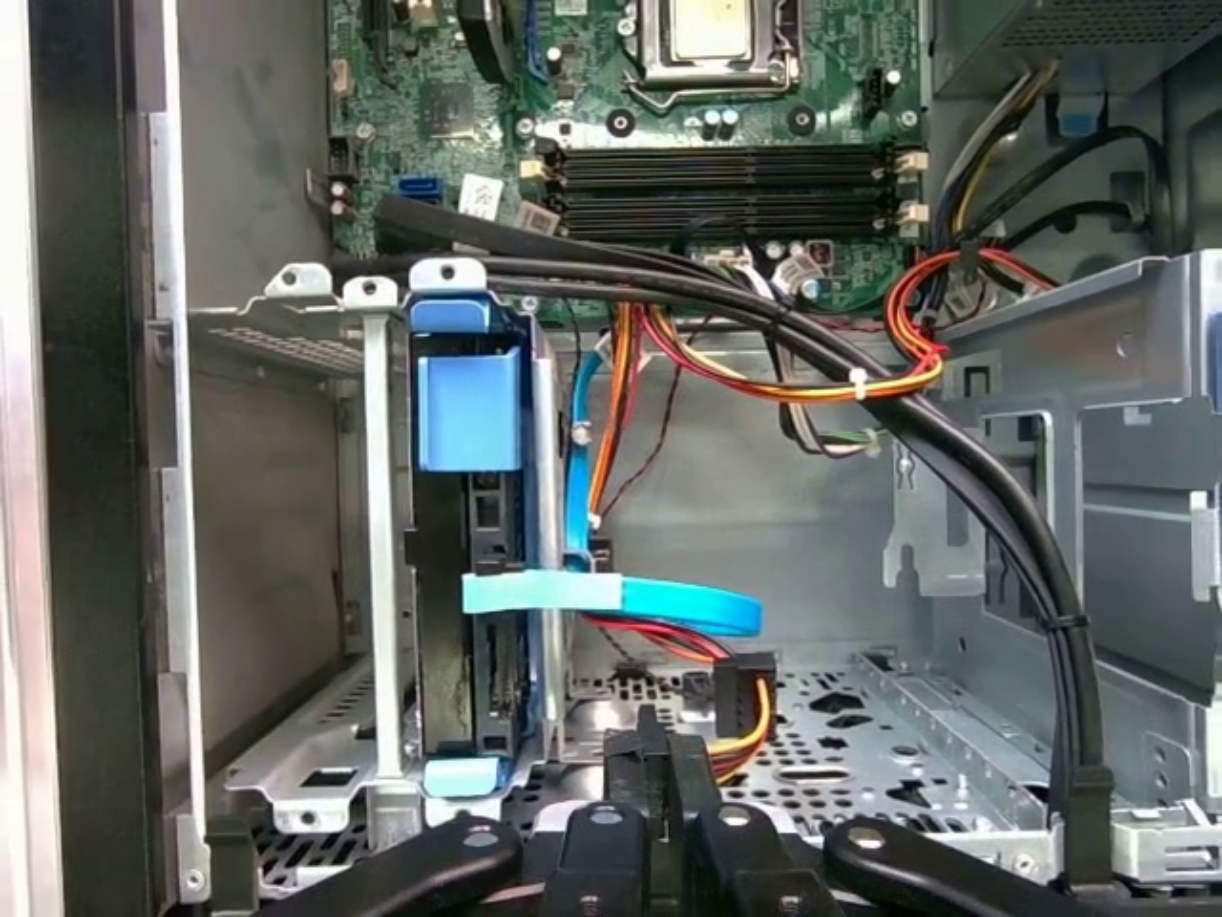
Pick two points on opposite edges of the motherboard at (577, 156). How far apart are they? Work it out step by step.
Physical size: about 23.5 cm
Edges: (331, 156), (921, 156)
Size in the image = 921 - 331 = 590 px
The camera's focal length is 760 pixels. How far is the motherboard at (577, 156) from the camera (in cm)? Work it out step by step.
Distance from the camera = focal length * physical size / size in the image = 760 * 23.5 / 590 = 30.3 cm
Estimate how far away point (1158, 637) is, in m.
0.185
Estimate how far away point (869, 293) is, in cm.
31.3
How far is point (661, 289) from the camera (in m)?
0.247
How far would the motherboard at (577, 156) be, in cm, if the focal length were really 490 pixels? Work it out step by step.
Distance from the camera = focal length * physical size / size in the image = 490 * 23.5 / 590 = 19.5 cm
